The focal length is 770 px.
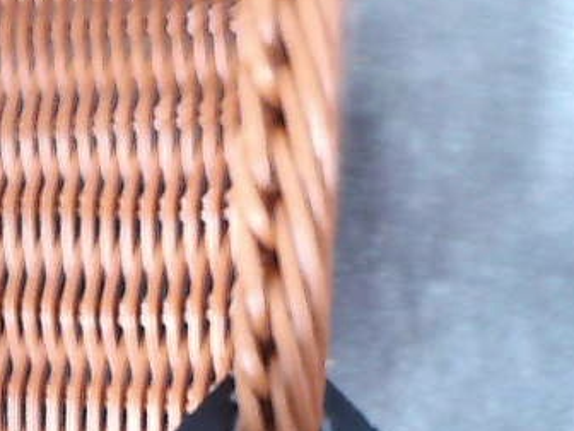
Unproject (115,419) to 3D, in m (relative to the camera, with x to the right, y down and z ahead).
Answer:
(-0.036, 0.043, 0.161)

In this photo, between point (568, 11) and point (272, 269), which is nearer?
point (272, 269)

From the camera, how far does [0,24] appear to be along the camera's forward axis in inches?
7.42

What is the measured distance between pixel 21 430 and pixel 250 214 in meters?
0.092

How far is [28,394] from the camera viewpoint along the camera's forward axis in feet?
0.551

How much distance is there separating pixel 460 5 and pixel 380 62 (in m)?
0.021

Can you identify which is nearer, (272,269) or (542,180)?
(272,269)

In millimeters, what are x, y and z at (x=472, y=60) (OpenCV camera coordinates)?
(41, -34, 172)

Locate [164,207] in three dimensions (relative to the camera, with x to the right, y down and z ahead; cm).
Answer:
(-2.6, -0.2, 16.4)

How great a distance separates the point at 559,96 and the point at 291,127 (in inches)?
3.10

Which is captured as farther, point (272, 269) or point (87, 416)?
point (87, 416)

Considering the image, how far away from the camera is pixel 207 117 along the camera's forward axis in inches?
6.45

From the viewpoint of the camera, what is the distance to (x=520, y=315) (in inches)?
6.27

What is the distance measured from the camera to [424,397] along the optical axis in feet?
0.531

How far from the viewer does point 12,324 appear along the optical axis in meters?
0.172

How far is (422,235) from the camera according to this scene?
16.8 centimetres

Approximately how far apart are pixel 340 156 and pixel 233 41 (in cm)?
3.5

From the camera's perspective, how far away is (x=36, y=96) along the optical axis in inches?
7.06

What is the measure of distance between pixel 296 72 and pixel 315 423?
1.97 inches

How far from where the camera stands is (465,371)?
0.526 ft
